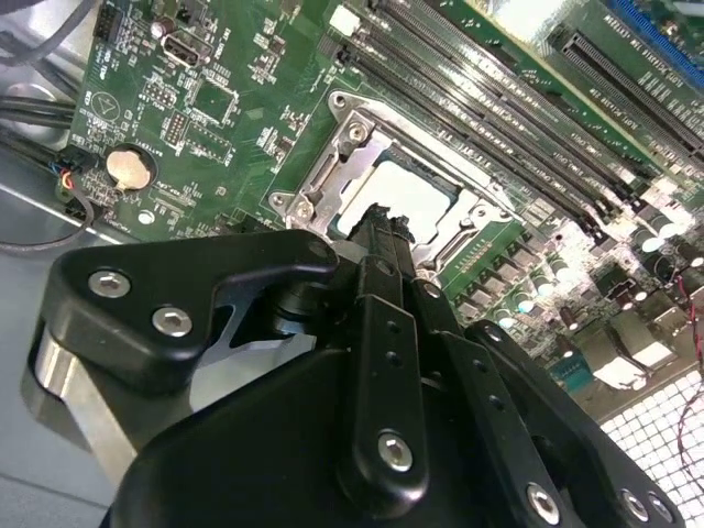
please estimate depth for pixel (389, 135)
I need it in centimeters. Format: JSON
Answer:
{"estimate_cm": 18.6}
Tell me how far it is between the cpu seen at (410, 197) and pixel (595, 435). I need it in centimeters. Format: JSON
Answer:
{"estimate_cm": 12.8}
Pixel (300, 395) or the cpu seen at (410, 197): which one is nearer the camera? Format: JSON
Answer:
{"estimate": "pixel (300, 395)"}
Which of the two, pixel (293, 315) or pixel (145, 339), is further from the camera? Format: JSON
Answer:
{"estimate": "pixel (293, 315)"}
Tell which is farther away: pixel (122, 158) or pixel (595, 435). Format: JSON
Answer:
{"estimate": "pixel (122, 158)"}
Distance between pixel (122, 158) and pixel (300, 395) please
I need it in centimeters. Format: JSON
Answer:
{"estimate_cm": 17.1}
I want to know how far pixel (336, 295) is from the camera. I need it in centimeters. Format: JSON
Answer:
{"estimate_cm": 11.1}
